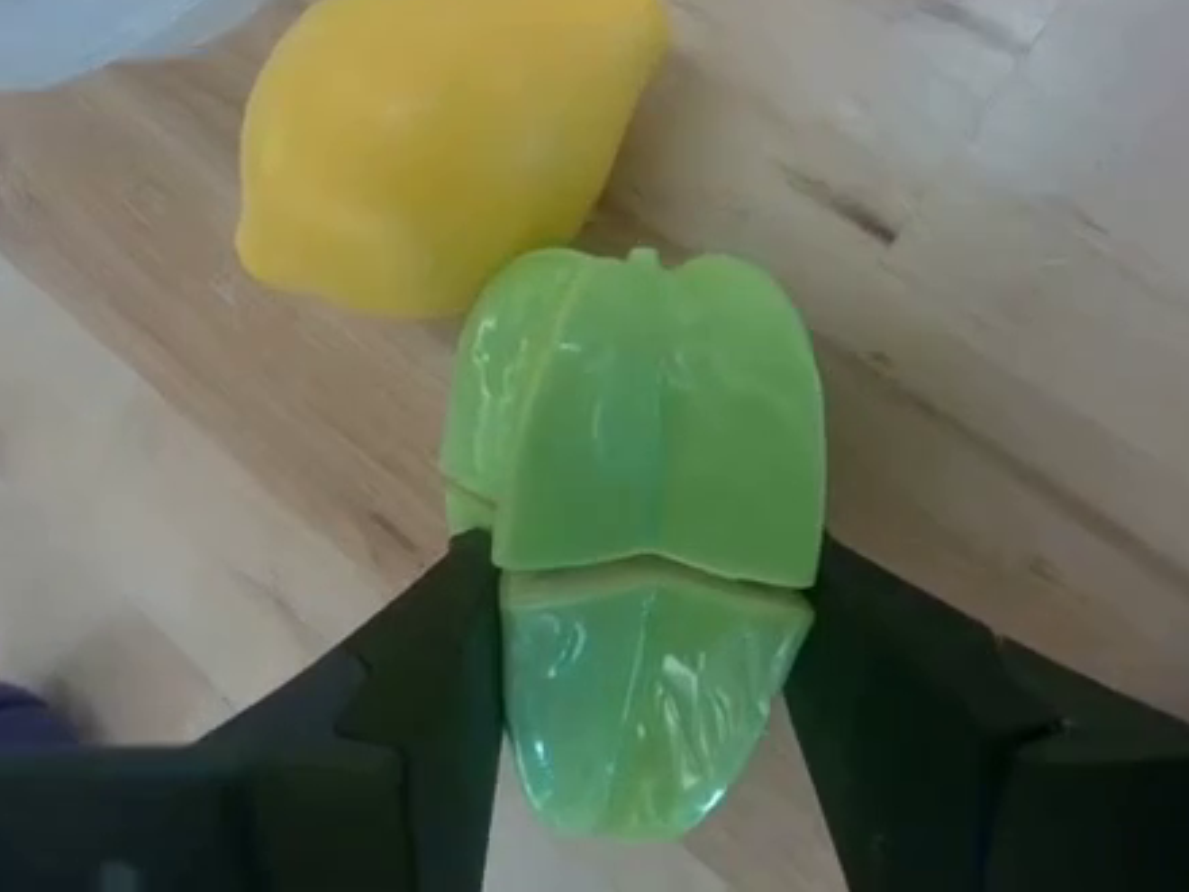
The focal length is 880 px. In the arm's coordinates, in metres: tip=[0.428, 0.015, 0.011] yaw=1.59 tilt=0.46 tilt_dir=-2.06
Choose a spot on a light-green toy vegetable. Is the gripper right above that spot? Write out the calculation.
Light-green toy vegetable: pixel (633, 447)
Spot straight below the gripper: (644, 558)
Offset right in the picture ≈ 0.004 m
Offset up in the picture ≈ 0.017 m
Picture right, in the arm's axes = (cos(yaw), sin(yaw)) = (cos(1.59), sin(1.59)) = (-0.019, 1.000)
Picture up, in the arm's axes = (-sin(yaw), cos(yaw)) = (-1.000, -0.019)
Move = offset right × picture right + offset up × picture up = 0.004 × (-0.019, 1.000) + 0.017 × (-1.000, -0.019) = (-0.017, 0.004) m
Target = tip + move = (0.428, 0.015) + (-0.017, 0.004) = (0.411, 0.019) m
Length of the move = √((-0.017)² + 0.004²) = 0.017 m
Lined up (within 0.02 m)? 0.017 < 0.02, so yes
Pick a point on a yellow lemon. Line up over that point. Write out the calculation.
Yellow lemon: pixel (433, 139)
Spot straight below the gripper: (644, 558)
Offset right in the picture ≈ -0.023 m
Offset up in the picture ≈ 0.050 m
Picture right, in the arm's axes = (cos(yaw), sin(yaw)) = (cos(1.59), sin(1.59)) = (-0.019, 1.000)
Picture up, in the arm's axes = (-sin(yaw), cos(yaw)) = (-1.000, -0.019)
Move = offset right × picture right + offset up × picture up = -0.023 × (-0.019, 1.000) + 0.050 × (-1.000, -0.019) = (-0.050, -0.024) m
Target = tip + move = (0.428, 0.015) + (-0.050, -0.024) = (0.378, -0.009) m
Length of the move = √((-0.050)² + (-0.024)²) = 0.055 m
Already lined up (within 0.02 m)? 0.055 ≥ 0.02, so no
